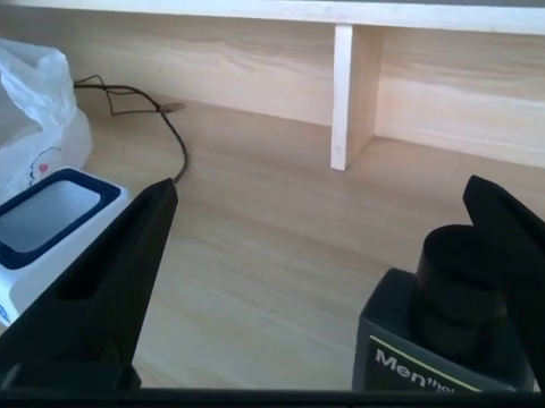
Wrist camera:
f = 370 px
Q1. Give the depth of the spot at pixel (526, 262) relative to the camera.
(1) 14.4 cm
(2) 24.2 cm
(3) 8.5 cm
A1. (3)

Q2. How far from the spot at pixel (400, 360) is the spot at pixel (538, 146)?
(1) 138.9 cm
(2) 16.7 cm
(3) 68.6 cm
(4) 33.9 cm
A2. (4)

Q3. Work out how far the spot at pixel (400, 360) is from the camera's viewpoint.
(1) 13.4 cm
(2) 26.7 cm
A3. (1)

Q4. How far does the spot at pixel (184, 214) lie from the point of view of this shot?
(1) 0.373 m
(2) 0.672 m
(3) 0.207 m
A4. (1)

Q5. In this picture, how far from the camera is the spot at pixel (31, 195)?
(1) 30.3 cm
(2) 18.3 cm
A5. (1)

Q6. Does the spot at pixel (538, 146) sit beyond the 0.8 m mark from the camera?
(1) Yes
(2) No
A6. (2)

